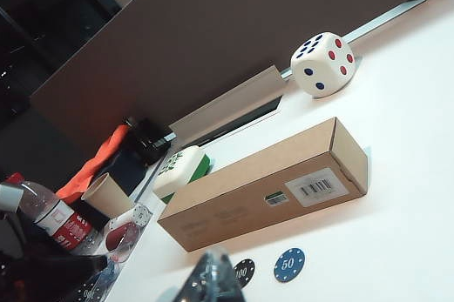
- forward distance from the fingertips along the tool axis to the black chip located at column 245, row 271: 220 millimetres
- the blue chip located at column 289, row 265 left-right offset from the fingertips: 43 millimetres to the right
- the box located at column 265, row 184 distance from fingertips: 364 millimetres
- Wrist-cam up/down from the gripper axis toward the black chip located at column 245, row 271: Down
- TCP to the blue chip located at column 289, row 265 along tool axis: 200 millimetres
